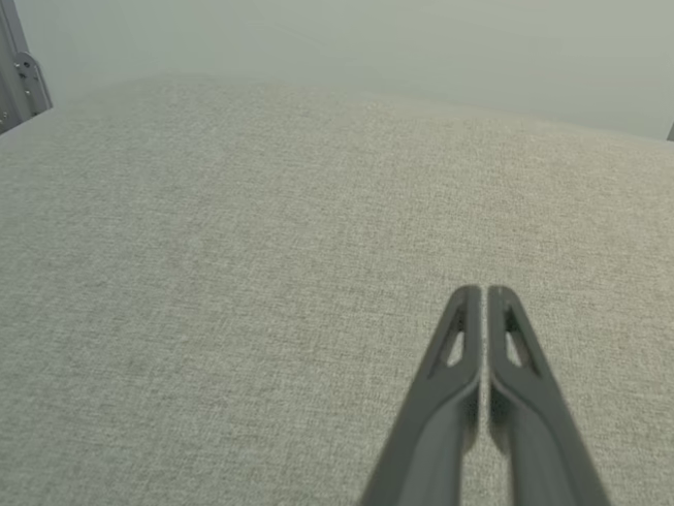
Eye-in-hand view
Query: Is the point at x=356, y=482 more than 8.3 cm from where the picture was taken?
Result: yes
Query: How far away does the point at x=247, y=82 sit from the point where this was shot (centimetres)?
Result: approximately 47.0 cm
Query: does the point at x=46, y=302 sit closer to the lens than the point at x=265, y=389 does
Result: no
Query: distance camera the point at x=477, y=215
[centimetres]
Result: approximately 27.7 cm
Query: am i right that the point at x=232, y=66 is further from camera than the point at x=236, y=424
Result: yes
